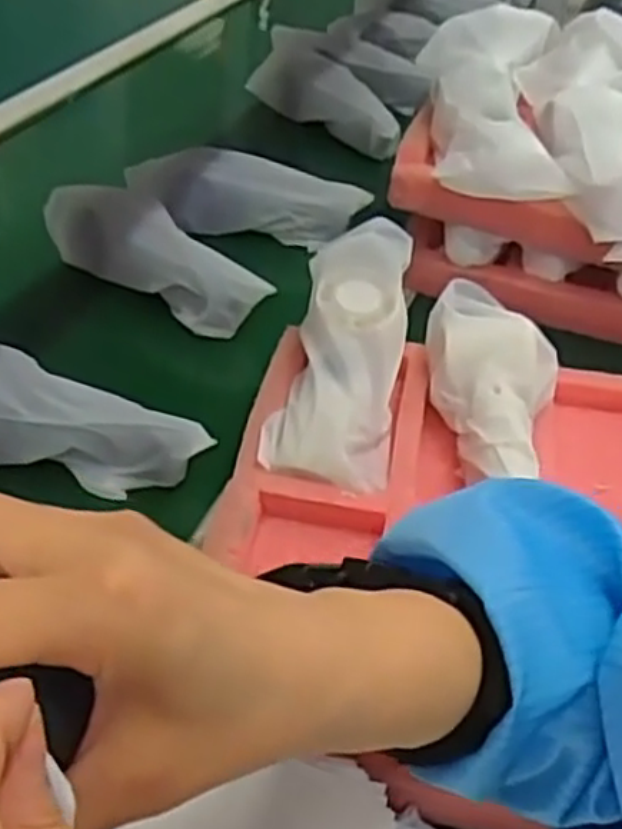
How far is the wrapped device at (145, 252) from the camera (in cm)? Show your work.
Edge pixels: (48, 195), (253, 308)
True size ~ 17.7 cm
Size in pixels = sqrt((253 - 48)**2 + (308 - 195)**2) = 234 px
Focal length ~ 920 px
Distance from the camera = focal length * true size / size in pixels = 920 * 17.7 / 234 = 69.6 cm
